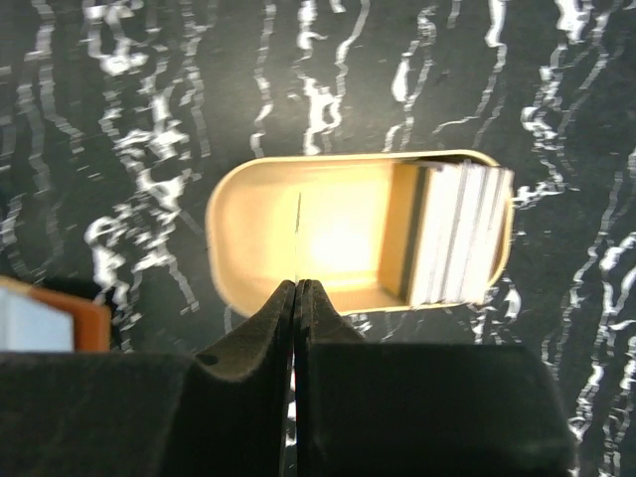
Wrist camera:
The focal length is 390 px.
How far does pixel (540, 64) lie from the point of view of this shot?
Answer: Roughly 27.1 cm.
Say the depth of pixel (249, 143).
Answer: Roughly 26.1 cm from the viewpoint.
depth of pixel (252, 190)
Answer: Somewhere near 26.6 cm.
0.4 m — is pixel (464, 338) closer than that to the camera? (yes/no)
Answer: yes
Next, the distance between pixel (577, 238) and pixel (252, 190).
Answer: Straight line: 25.6 cm.
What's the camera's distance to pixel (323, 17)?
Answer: I'd estimate 24.8 cm.
